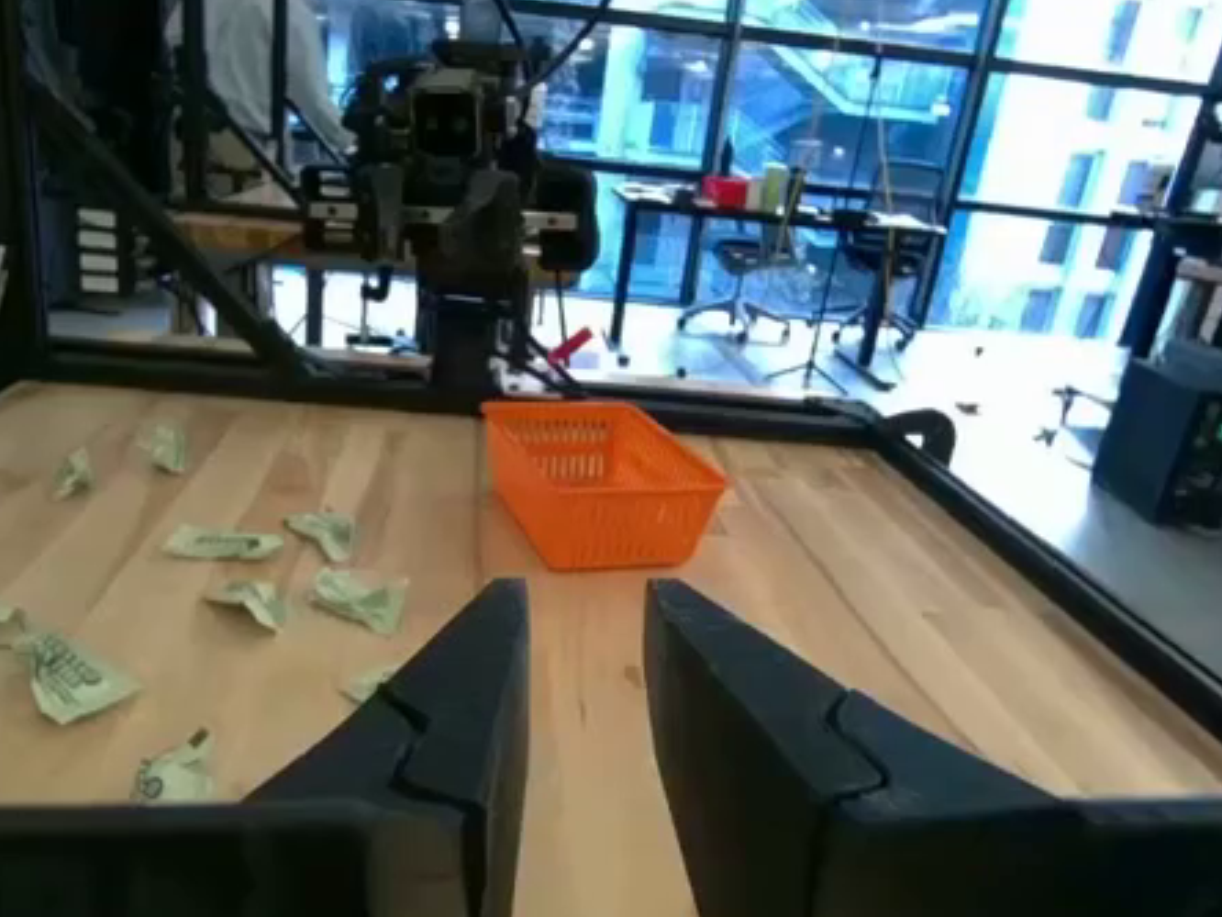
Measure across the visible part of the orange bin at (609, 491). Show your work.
Actual span ≈ 14.4 cm
Opposite edges: (496, 486), (725, 486)
Apparent span = 725 - 496 = 229 px
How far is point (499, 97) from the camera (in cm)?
57.4
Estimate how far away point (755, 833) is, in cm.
7.6
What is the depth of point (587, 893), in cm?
29.9
